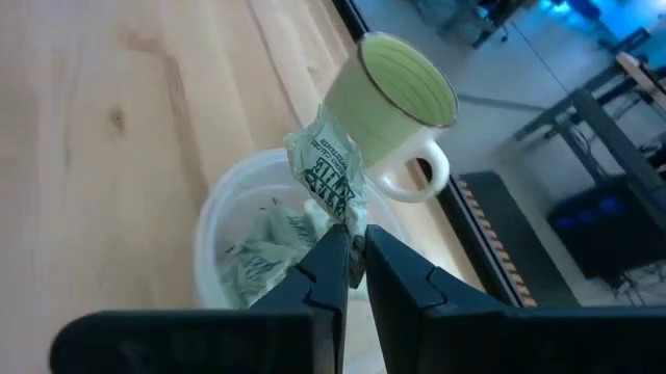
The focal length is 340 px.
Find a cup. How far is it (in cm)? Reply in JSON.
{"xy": [389, 100], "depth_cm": 20.7}
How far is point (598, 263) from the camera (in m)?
2.050
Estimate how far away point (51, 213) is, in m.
0.178
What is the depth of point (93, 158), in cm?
20.4
